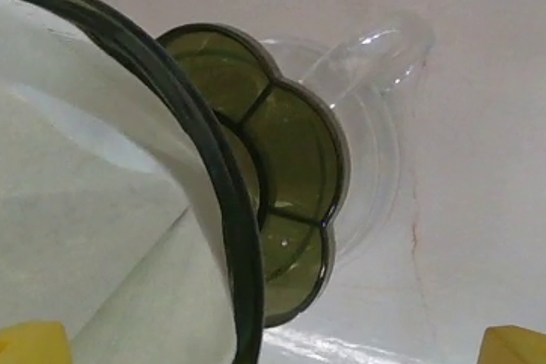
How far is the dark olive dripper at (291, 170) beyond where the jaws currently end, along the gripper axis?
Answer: 8.2 cm
